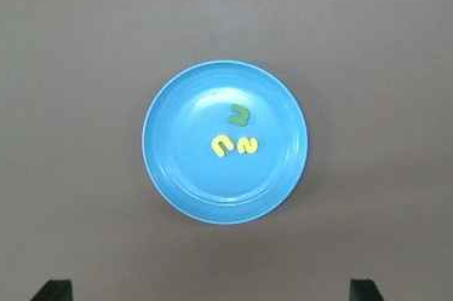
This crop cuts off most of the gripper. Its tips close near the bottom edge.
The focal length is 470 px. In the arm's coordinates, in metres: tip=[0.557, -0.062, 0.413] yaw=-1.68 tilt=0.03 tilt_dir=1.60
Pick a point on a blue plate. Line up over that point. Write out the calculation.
Blue plate: at (223, 134)
Where the gripper would land: (246, 132)
Offset right in the image ≈ -0.029 m
Offset up in the image ≈ -0.003 m
Image right, in the arm's axes = (cos(yaw), sin(yaw)) = (cos(-1.68), sin(-1.68)) = (-0.109, -0.994)
Image up, in the arm's axes = (-sin(yaw), cos(yaw)) = (0.994, -0.109)
Move = offset right × image right + offset up × image up = -0.029 × (-0.109, -0.994) + (-0.003) × (0.994, -0.109) = (0.000, 0.029) m
New position = tip + move = (0.557, -0.062) + (0.000, 0.029) = (0.557, -0.033) m
Length of the move = √(0.000² + 0.029²) = 0.029 m
Lined up to begin with (within 0.02 m)? 0.029 ≥ 0.02, so no
